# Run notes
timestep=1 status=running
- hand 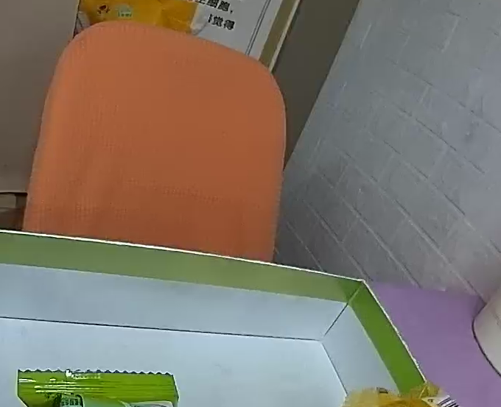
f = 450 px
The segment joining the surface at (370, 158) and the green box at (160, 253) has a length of 28 inches.
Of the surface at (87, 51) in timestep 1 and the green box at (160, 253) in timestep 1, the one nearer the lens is the green box at (160, 253) in timestep 1.
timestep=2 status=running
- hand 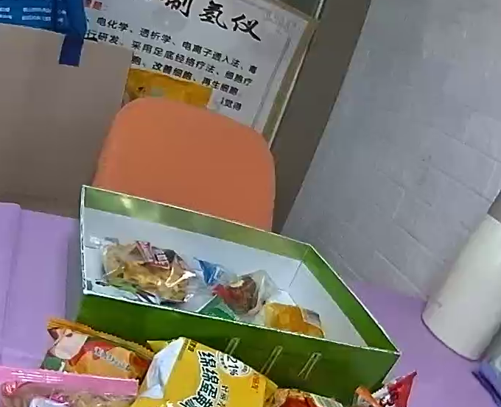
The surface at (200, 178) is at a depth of 33 inches.
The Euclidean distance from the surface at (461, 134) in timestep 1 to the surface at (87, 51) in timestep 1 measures 23 inches.
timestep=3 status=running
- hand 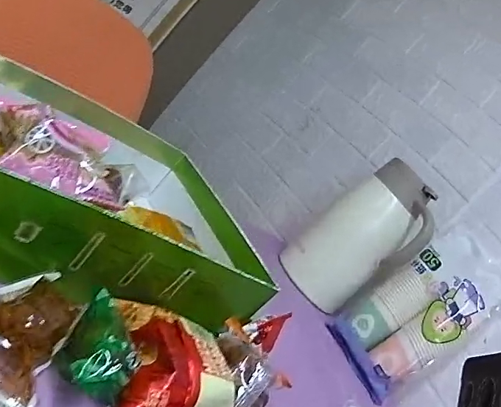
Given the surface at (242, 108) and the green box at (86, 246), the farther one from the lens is the surface at (242, 108).
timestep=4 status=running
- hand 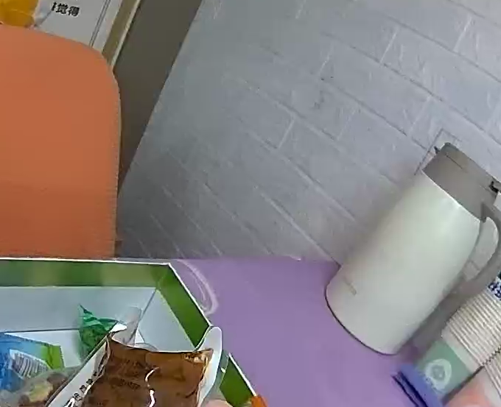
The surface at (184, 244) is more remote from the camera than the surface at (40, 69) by 16 inches.
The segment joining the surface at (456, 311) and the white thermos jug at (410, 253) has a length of 4 inches.
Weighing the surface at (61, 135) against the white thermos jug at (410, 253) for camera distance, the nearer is the white thermos jug at (410, 253).
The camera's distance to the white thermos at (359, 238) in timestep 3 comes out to 26 inches.
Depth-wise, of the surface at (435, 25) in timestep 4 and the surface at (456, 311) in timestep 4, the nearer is the surface at (456, 311) in timestep 4.
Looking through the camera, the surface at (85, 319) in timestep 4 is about 11 inches away.
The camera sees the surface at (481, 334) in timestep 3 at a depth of 24 inches.
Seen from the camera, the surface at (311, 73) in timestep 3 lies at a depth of 38 inches.
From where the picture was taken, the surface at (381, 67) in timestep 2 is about 44 inches away.
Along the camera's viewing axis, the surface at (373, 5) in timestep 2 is 46 inches out.
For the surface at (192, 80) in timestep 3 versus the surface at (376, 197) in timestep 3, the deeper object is the surface at (192, 80) in timestep 3.
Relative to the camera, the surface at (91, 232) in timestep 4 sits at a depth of 26 inches.
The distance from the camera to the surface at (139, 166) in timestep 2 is 31 inches.
